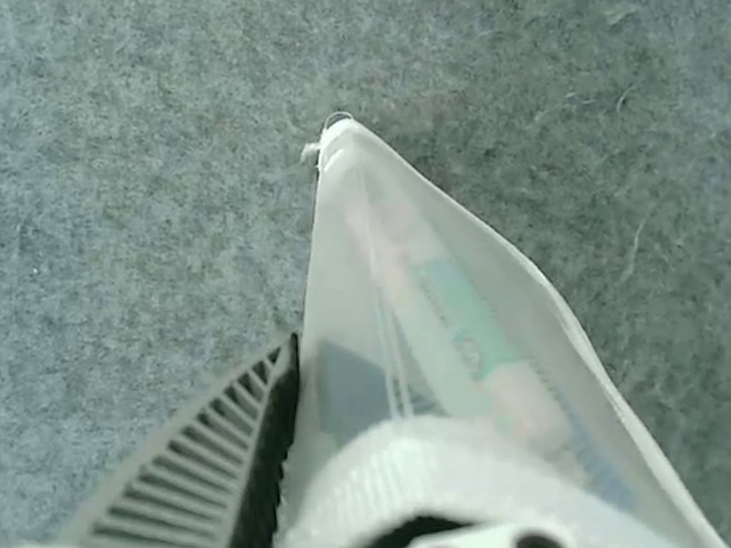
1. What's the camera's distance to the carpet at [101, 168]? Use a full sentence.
The distance from the camera to the carpet at [101, 168] is 25.0 cm.
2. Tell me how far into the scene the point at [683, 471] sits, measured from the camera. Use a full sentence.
Measured from the camera, the point at [683, 471] is 30.1 cm away.
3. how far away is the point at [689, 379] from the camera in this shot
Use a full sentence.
Seen from the camera, the point at [689, 379] lies at a depth of 29.7 cm.
